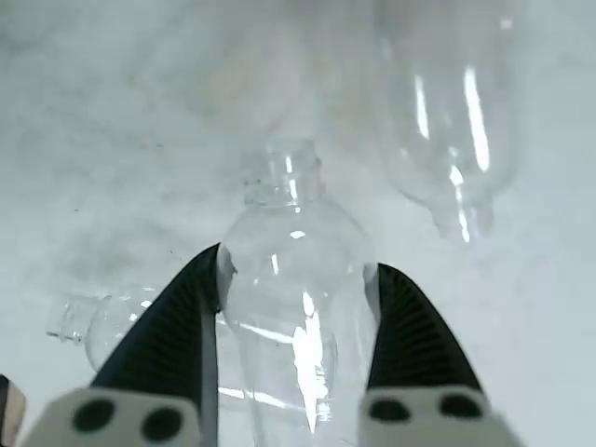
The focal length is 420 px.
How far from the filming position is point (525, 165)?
0.532 ft

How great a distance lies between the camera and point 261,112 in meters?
0.151

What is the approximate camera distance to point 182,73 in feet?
0.477

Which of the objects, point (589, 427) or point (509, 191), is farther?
point (589, 427)

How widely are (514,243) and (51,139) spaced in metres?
0.186

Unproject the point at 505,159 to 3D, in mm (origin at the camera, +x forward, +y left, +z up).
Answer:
(161, -80, 22)

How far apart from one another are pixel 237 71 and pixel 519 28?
0.095 metres

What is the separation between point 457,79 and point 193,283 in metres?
0.112

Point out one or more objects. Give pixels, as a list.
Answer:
- open-necked clear bottle [299, 241]

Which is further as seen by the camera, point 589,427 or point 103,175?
point 589,427

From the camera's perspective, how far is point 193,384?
8.6 cm

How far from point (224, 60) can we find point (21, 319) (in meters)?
0.148

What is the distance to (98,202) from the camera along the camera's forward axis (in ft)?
0.544

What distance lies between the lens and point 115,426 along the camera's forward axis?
0.069 metres

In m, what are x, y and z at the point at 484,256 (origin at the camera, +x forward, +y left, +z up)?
(0.180, -0.081, -0.017)

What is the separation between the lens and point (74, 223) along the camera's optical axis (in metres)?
0.170

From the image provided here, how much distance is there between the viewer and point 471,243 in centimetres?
17.6

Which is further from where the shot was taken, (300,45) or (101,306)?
(101,306)
